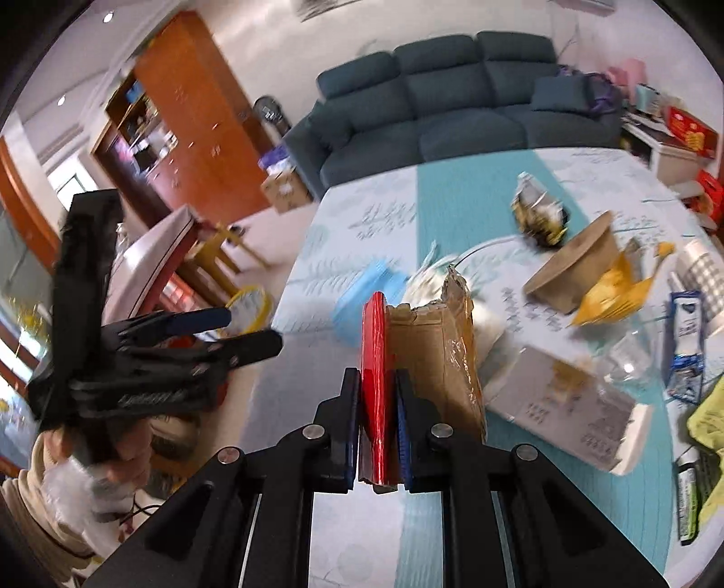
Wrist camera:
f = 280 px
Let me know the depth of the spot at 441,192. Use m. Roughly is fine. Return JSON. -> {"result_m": 0.38}
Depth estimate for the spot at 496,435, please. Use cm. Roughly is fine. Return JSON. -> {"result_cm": 18}
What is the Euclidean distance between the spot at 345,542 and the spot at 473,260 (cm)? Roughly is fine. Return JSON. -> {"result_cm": 30}
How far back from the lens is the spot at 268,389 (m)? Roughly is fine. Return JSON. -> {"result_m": 0.27}
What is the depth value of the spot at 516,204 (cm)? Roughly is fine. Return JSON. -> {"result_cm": 23}
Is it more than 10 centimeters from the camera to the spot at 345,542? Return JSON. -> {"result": true}
